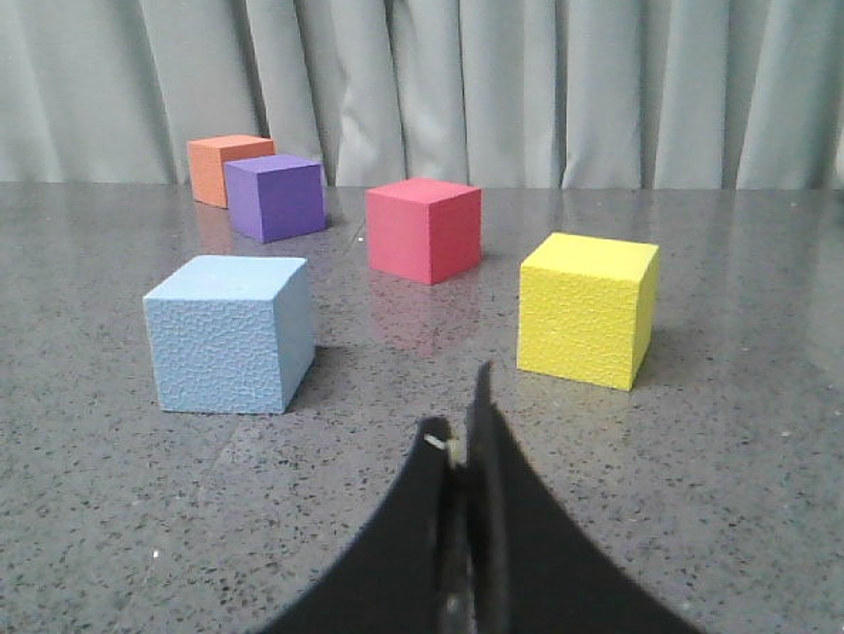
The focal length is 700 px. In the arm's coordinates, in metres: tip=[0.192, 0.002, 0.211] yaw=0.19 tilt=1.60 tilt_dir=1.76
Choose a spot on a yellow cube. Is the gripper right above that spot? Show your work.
Yellow cube: pixel (587, 309)
Where the gripper would land: below the image
Gap right in the image ≈ 0.059 m
Gap up in the image ≈ 0.223 m
Image right, in the arm's axes = (cos(yaw), sin(yaw)) = (cos(0.19), sin(0.19)) = (0.982, 0.189)
Image up, in the arm's axes = (-sin(yaw), cos(yaw)) = (-0.189, 0.982)
Move = gap right × image right + gap up × image up = 0.059 × (0.982, 0.189) + 0.223 × (-0.189, 0.982) = (0.016, 0.230) m
New position = tip + move = (0.192, 0.002) + (0.016, 0.230) = (0.208, 0.232) m
Length of the move = √(0.016² + 0.230²) = 0.231 m
Lined up (within 0.02 m)? 0.231 ≥ 0.02, so no
